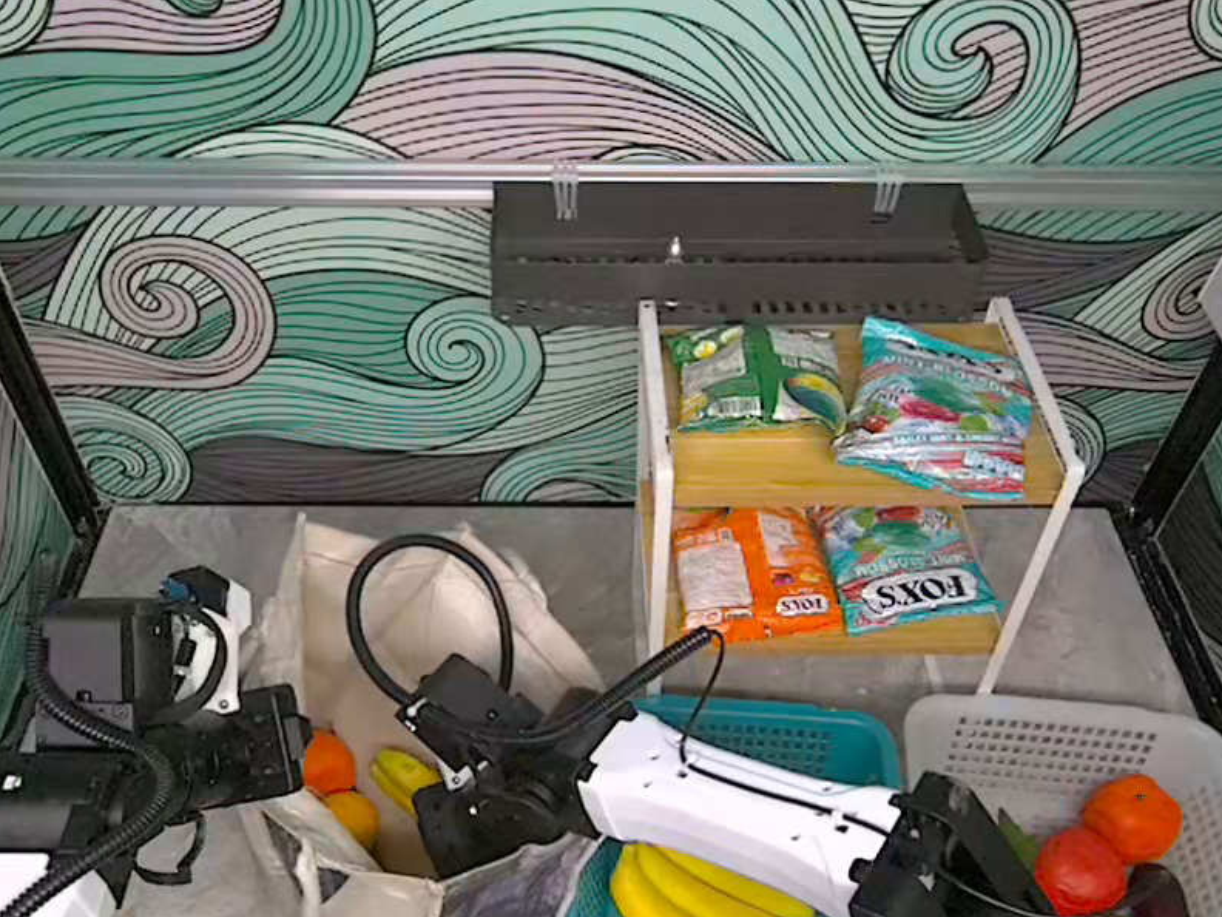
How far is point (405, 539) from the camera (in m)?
0.818
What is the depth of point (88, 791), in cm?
51.0
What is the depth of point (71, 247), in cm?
103.6
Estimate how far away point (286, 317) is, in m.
1.098
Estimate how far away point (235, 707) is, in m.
0.678
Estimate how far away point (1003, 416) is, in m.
0.790
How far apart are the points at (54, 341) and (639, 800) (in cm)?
82.0
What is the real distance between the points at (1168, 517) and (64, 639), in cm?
115.7
